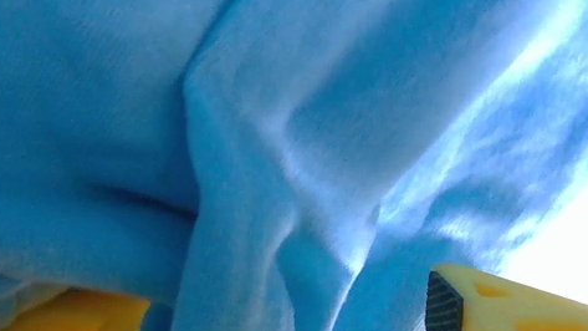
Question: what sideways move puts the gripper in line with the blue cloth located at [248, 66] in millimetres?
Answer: 9 mm left

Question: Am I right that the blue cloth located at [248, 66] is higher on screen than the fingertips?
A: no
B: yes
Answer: B

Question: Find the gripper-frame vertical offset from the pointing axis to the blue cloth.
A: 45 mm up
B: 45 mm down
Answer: A

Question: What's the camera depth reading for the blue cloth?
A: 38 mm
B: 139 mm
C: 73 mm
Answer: C

